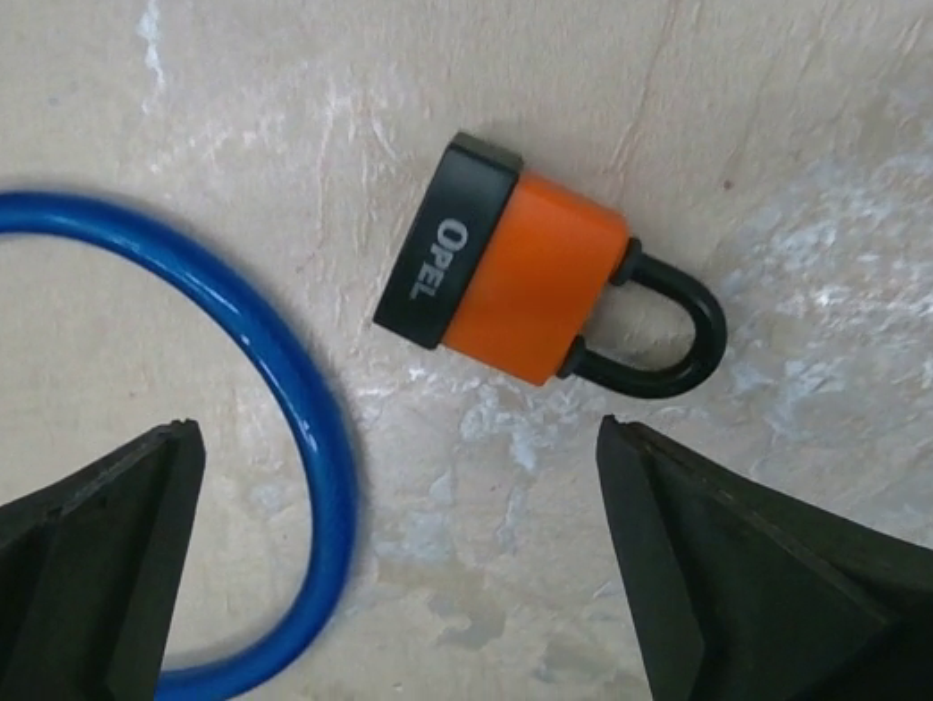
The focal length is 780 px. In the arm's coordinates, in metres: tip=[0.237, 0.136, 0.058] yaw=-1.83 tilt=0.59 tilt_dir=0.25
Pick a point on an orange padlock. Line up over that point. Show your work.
Orange padlock: pixel (515, 249)
Where the gripper would land: (463, 334)
Error right in the picture ≈ 0.016 m
Error up in the picture ≈ 0.029 m
Picture right, in the arm's axes = (cos(yaw), sin(yaw)) = (cos(-1.83), sin(-1.83)) = (-0.256, -0.967)
Picture up, in the arm's axes = (-sin(yaw), cos(yaw)) = (0.967, -0.256)
Move = error right * picture right + error up * picture up = 0.016 * (-0.256, -0.967) + 0.029 * (0.967, -0.256) = (0.024, -0.023) m
Target = tip + move = (0.237, 0.136) + (0.024, -0.023) = (0.261, 0.113) m
Length of the move = sqrt(0.024^2 + (-0.023)^2) = 0.033 m
Lined up before the move (within 0.02 m)? 0.033 >= 0.02, so no
